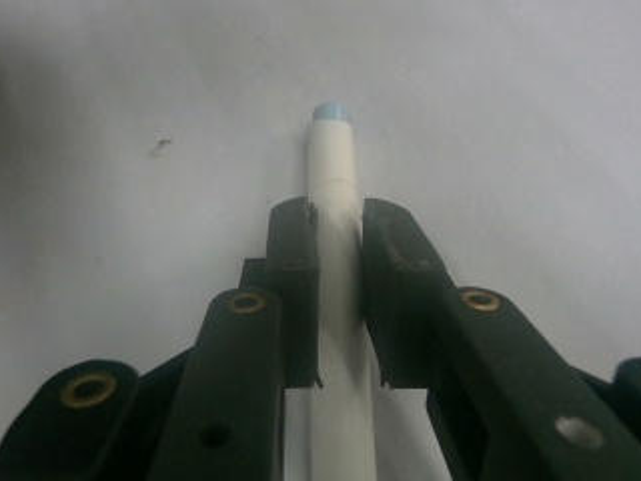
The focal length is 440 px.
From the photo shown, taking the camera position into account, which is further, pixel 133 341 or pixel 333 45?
pixel 333 45

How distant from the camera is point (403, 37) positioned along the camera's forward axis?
0.157 m

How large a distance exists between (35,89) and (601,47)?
0.195 meters

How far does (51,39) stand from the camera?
14.6 cm

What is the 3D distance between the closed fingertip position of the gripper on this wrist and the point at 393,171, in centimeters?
3.5

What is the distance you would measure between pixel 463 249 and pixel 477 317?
5.2 centimetres

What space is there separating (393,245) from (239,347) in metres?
0.035

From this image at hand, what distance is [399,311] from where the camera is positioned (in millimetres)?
74

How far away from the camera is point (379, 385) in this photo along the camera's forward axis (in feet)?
0.290

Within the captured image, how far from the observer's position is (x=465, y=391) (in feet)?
0.207

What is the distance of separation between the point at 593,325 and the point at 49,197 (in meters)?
0.145

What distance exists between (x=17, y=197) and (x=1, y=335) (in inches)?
1.55

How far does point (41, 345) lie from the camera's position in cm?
9.8

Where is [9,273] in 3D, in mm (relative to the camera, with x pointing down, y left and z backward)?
(8, 78, -105)

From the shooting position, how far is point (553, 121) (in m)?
0.141

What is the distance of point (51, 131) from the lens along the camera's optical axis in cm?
12.7

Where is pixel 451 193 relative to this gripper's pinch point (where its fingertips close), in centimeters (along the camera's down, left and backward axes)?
(-2.0, -3.2, -1.2)

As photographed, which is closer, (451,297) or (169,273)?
(451,297)

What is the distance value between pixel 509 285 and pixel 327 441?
65 millimetres

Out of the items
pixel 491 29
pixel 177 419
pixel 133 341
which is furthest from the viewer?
pixel 491 29

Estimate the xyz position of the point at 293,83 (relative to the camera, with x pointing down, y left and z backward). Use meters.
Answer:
(-0.052, 0.009, -0.143)

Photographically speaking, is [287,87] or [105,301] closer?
[105,301]

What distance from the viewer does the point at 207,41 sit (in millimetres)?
150

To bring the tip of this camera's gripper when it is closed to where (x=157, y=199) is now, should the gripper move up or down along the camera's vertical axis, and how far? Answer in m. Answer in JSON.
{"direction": "up", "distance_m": 0.018}

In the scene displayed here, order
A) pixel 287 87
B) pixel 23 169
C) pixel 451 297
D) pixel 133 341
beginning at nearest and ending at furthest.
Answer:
pixel 451 297
pixel 133 341
pixel 23 169
pixel 287 87

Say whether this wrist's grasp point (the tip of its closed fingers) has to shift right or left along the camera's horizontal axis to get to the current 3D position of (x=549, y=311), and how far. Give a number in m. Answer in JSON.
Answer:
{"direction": "right", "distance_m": 0.052}

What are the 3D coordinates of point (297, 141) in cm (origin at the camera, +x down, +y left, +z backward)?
(-3.0, 0.7, -13.1)
